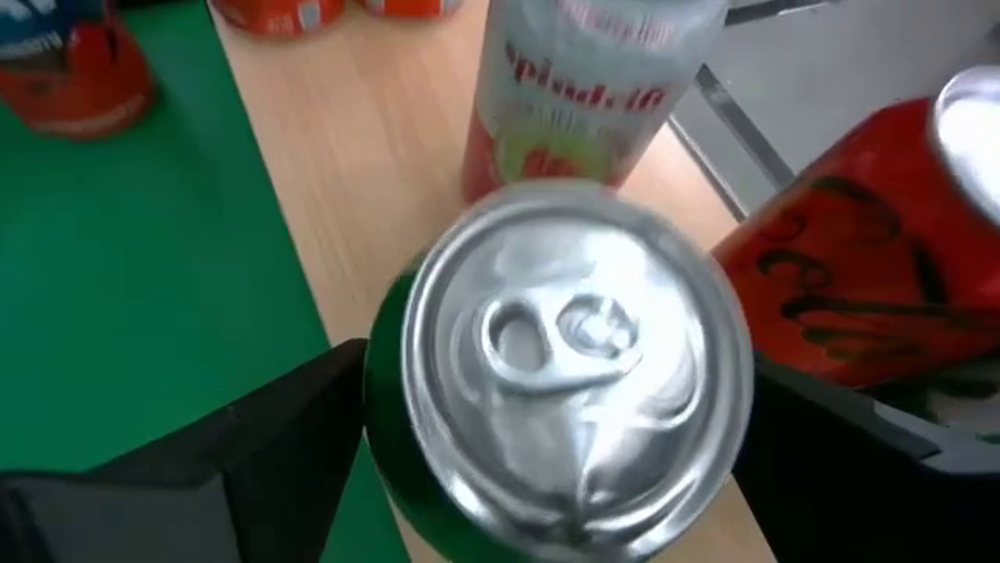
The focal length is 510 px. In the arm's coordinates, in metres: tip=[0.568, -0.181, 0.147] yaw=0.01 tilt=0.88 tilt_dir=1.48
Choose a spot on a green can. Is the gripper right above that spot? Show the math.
Green can: at (557, 390)
Going straight down, the gripper lands at: (544, 362)
Error right in the image ≈ -0.005 m (measured in the arm's xy plane; from this camera angle, the point appears right of the landing spot)
Error up in the image ≈ -0.017 m
Image right, in the arm's axes = (cos(yaw), sin(yaw)) = (cos(0.01), sin(0.01)) = (1.000, 0.010)
Image up, in the arm's axes = (-sin(yaw), cos(yaw)) = (-0.010, 1.000)
Move = error right × image right + error up × image up = -0.005 × (1.000, 0.010) + (-0.017) × (-0.010, 1.000) = (-0.005, -0.017) m
Goal = tip + move = (0.568, -0.181) + (-0.005, -0.017) = (0.563, -0.198) m
Distance to move = √((-0.005)² + (-0.017)²) = 0.018 m
Lined up (within 0.02 m)? 0.018 < 0.02, so yes
